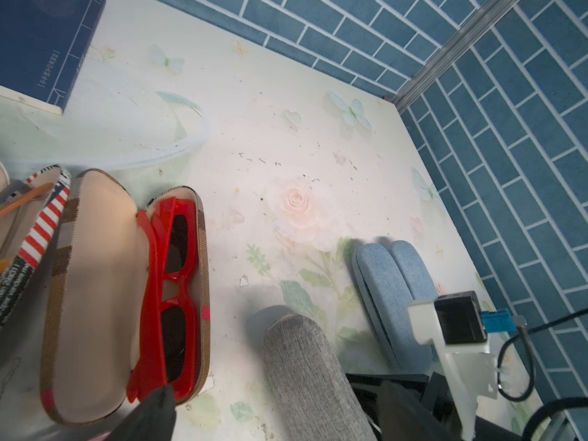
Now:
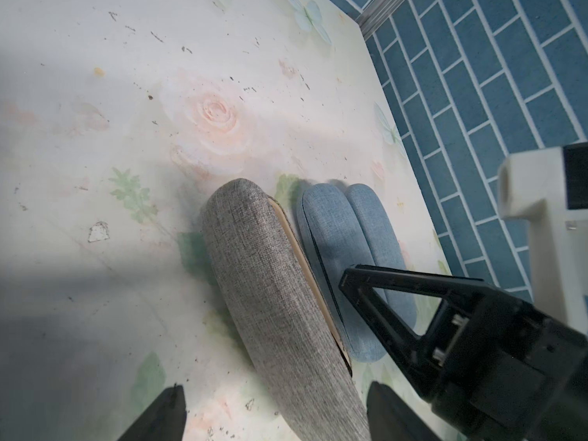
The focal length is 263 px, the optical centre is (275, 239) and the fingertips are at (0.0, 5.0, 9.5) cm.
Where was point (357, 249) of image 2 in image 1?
[399, 291]
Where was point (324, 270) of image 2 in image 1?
[373, 304]
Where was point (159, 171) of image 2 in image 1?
[268, 243]
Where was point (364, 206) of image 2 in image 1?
[404, 258]
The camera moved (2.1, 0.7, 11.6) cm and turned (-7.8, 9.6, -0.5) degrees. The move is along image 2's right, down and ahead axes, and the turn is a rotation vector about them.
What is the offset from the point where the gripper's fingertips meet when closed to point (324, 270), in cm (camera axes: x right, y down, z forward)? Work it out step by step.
Same point in image 1: (373, 304)
Lens distortion: small
Corrected for the turn = (373, 304) rotated by (7.8, -9.6, 0.5) degrees = (323, 266)
Parallax in y = 266 − 270 = -4 px, too small to triangulate
Depth ≈ 23.1 cm
Right of the camera ≈ 4.2 cm
Down from the camera ≈ 2.5 cm
From the fingertips = (right, down, depth) − fingertips = (4.2, 2.5, 23.1) − (0.0, 5.0, 9.5) = (4.2, -2.5, 13.6) cm
Between the fingers? no
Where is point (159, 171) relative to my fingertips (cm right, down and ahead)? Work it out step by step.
Same point in image 1: (268, 243)
Lens distortion: small
Corrected for the turn = (268, 243) rotated by (7.8, -9.6, 0.5) degrees = (223, 206)
Parallax in x = 223 − 159 = 64 px
Pixels from centre = 223 − 275 = -52 px
Depth = (focal length × move right − pixels from centre × move ahead) / parallax = (263 × 2.1 − (-52) × 11.6) / 64 = (552.3 − (-603.2)) / 64 = 1155.5 / 64 = 18.1 cm
Right of the camera ≈ -8.1 cm
Down from the camera ≈ -4.5 cm
From the fingertips = (right, down, depth) − fingertips = (-8.1, -4.5, 18.1) − (0.0, 5.0, 9.5) = (-8.1, -9.5, 8.6) cm
Between the fingers? no
